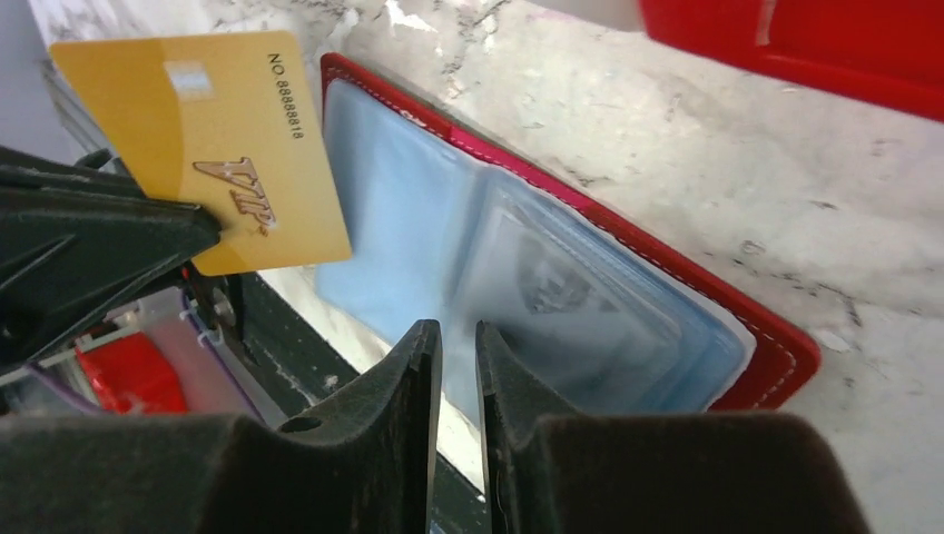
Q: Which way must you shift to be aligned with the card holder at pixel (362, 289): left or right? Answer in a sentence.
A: To grasp the card holder at pixel (362, 289), the jaws have to slide left.
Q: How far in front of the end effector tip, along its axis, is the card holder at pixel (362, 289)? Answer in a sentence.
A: Counting only the direction the gripper points, the card holder at pixel (362, 289) is ahead of the jaw tips by 3.4cm.
